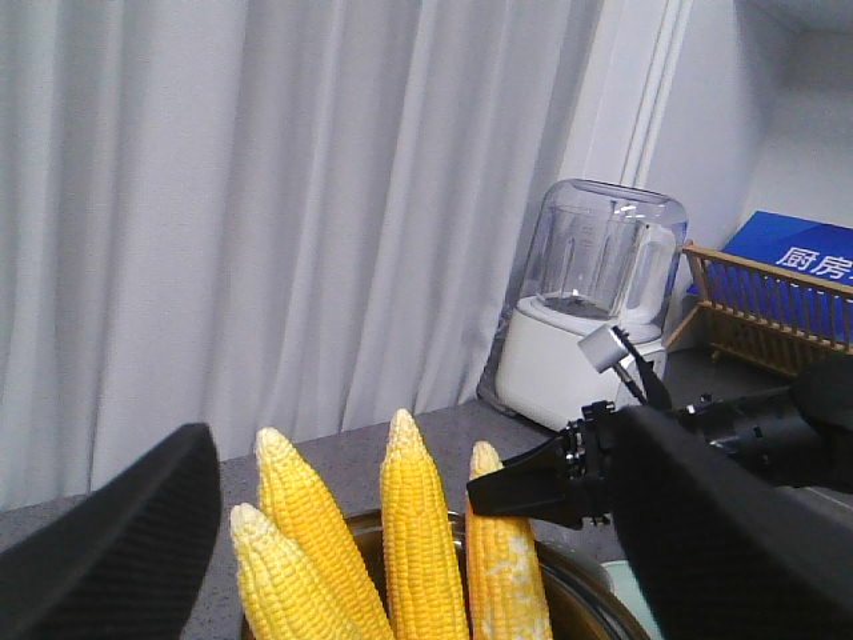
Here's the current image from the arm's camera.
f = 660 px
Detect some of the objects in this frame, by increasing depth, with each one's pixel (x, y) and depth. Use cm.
1. dark brown bowl: [581, 607], 42.4 cm
2. white curtain: [305, 219], 71.7 cm
3. white blender: [601, 254], 95.4 cm
4. wooden dish rack: [780, 320], 128.1 cm
5. blue sign: [800, 246], 137.2 cm

